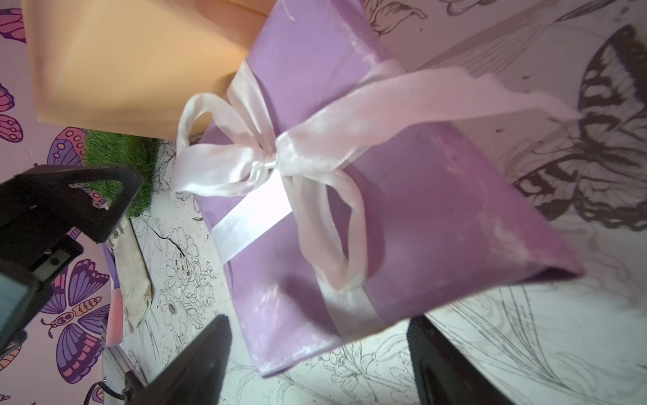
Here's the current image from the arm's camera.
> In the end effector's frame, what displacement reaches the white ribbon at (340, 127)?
Right: 0.3 inches, up: 2.8 inches and forward: 1.0 inches.
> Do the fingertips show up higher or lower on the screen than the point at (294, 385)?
Higher.
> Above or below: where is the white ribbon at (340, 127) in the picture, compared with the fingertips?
Above.
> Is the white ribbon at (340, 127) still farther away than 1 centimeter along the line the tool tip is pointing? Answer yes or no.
Yes.
